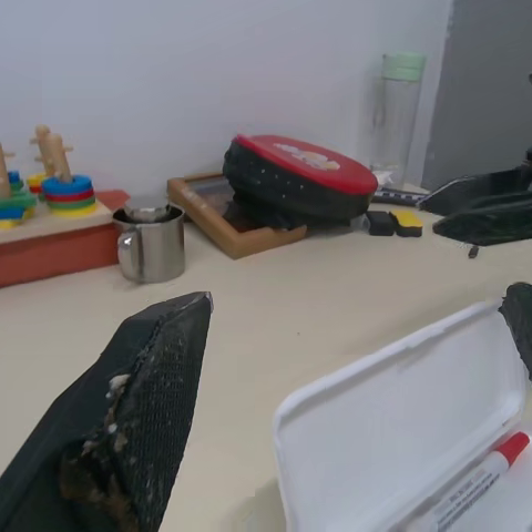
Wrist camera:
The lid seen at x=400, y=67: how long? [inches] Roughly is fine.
3 in.

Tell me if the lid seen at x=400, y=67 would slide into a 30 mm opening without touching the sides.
No.

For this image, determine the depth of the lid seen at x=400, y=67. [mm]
760 mm.

